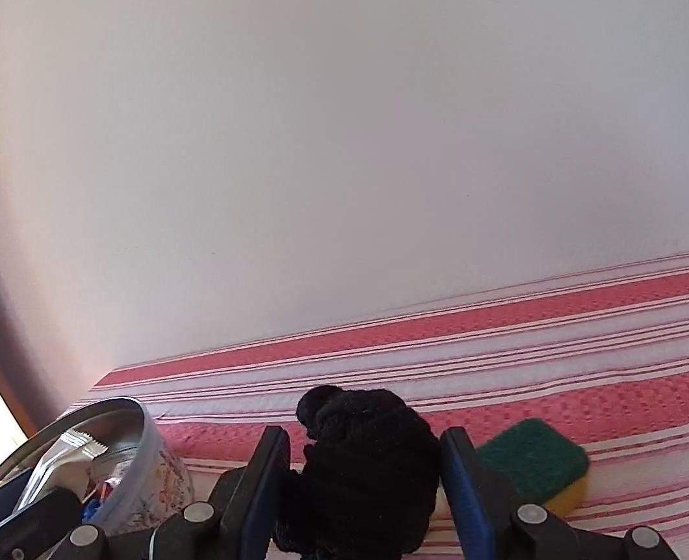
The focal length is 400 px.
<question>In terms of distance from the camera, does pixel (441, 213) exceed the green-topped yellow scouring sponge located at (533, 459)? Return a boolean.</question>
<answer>true</answer>
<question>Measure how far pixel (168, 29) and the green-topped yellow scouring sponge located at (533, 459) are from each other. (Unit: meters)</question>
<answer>As the crow flies, pixel (168, 29) to the green-topped yellow scouring sponge located at (533, 459) is 0.593 meters.</answer>
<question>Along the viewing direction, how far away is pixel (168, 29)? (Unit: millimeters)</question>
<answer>Pixel (168, 29) has a depth from the camera of 421 millimeters.</answer>
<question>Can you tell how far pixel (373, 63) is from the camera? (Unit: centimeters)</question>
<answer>The distance from the camera to pixel (373, 63) is 38.8 centimeters.</answer>
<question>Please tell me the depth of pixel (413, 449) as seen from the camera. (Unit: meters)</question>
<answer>Looking through the camera, pixel (413, 449) is about 0.096 meters away.</answer>
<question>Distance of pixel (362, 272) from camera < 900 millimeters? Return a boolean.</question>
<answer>true</answer>
